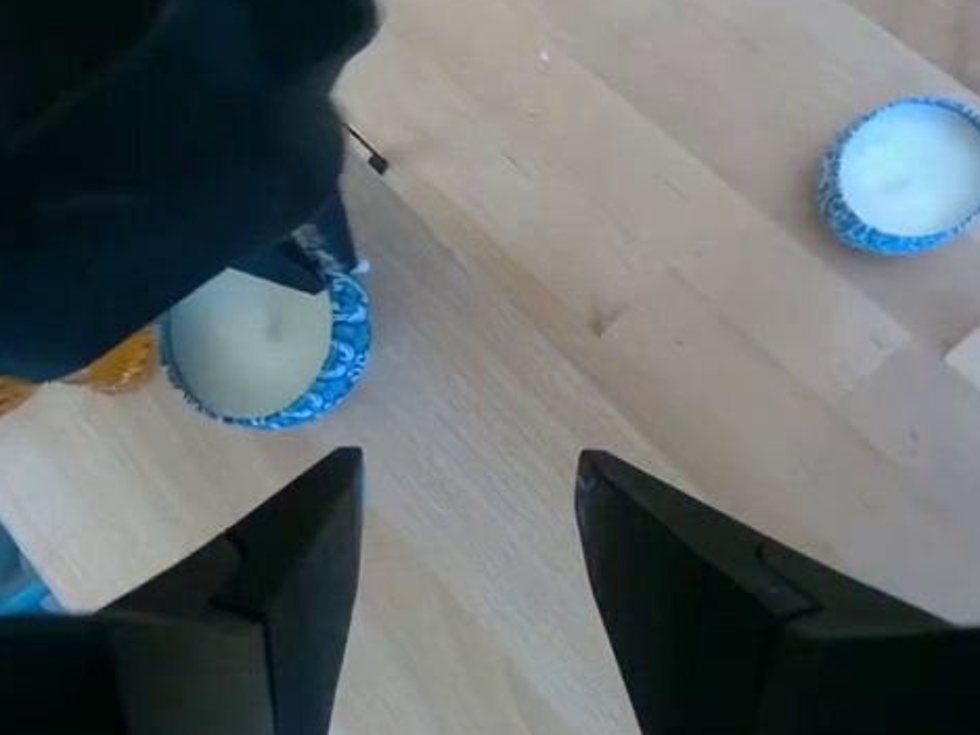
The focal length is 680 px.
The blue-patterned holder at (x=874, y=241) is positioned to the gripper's right.
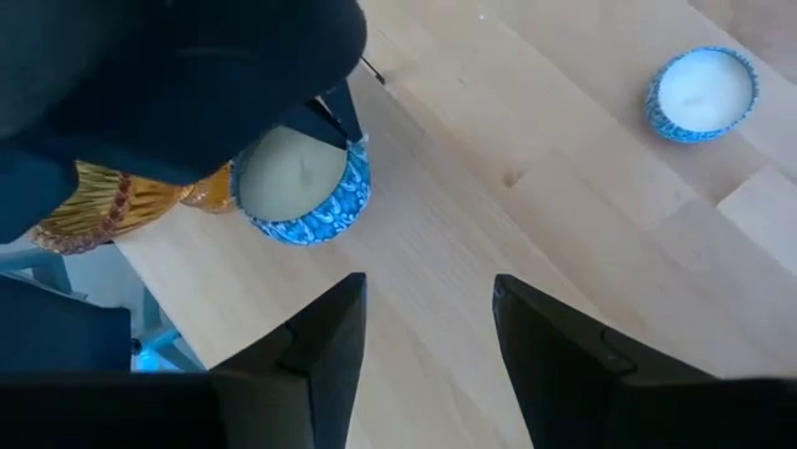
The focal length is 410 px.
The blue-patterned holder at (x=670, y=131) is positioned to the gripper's right.
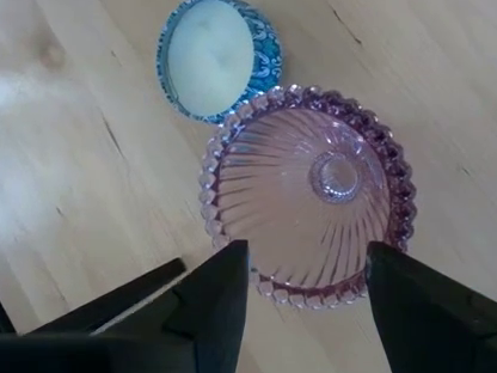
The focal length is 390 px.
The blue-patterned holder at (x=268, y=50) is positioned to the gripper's left.
